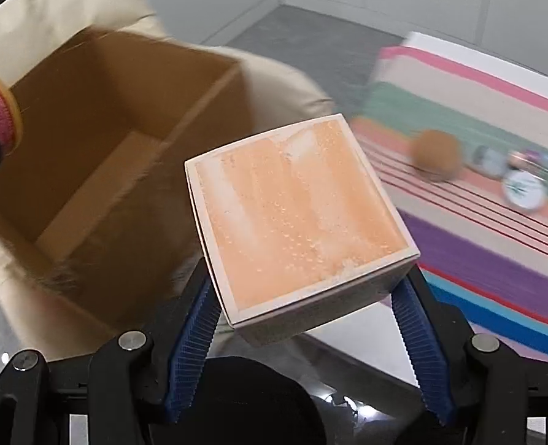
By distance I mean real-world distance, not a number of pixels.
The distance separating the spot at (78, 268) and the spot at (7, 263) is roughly 23.4 cm.
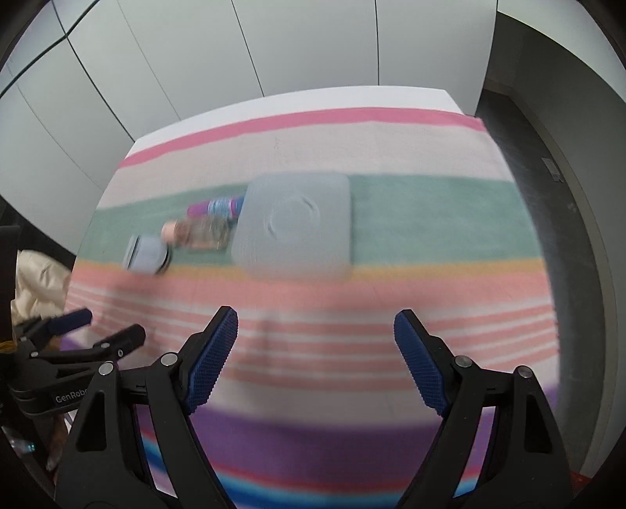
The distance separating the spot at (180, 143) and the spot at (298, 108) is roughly 17.0 cm.
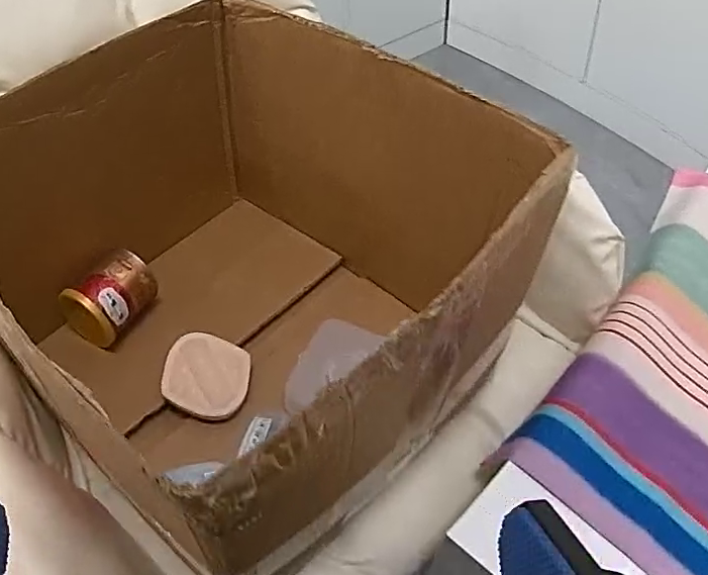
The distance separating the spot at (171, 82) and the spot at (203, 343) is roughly 20.4 cm.
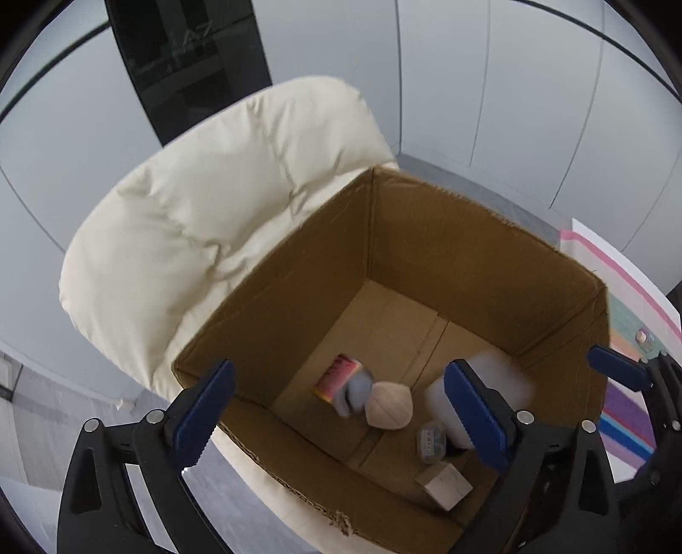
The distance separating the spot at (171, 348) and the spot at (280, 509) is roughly 20.9 cm.
